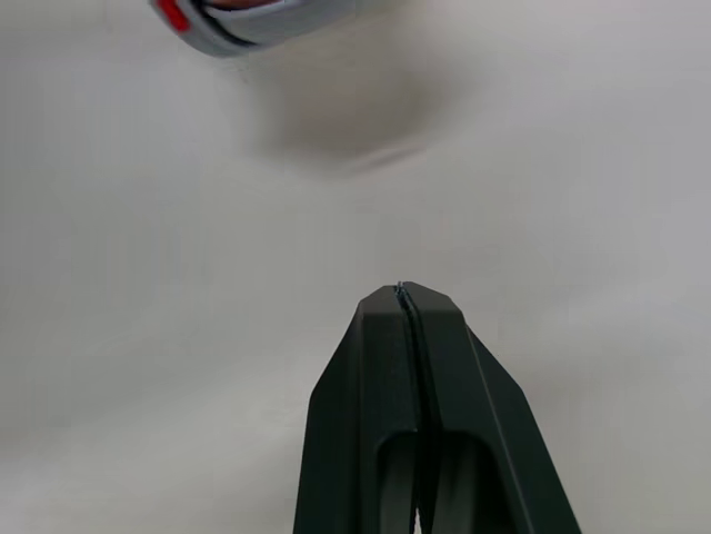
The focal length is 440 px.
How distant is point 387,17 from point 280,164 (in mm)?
73

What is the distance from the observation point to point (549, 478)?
56 millimetres

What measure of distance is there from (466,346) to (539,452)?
0.058 ft

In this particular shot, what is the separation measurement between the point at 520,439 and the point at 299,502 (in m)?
0.030

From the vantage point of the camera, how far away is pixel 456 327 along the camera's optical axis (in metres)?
0.071

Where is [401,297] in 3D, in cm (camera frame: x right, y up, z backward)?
(0.9, -0.5, -8.8)

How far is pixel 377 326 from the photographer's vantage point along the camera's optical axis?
72 millimetres

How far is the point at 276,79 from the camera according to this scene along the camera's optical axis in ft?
0.499

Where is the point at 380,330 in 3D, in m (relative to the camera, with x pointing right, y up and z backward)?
(0.004, -0.010, -0.071)

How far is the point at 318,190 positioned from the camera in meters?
0.132

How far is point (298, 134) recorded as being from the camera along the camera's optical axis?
0.143 m

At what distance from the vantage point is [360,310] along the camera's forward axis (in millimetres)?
80

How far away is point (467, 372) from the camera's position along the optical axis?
0.063 m

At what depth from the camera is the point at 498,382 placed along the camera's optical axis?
6.6 centimetres

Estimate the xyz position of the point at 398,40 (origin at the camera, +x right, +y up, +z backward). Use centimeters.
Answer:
(1.5, 8.3, -15.5)
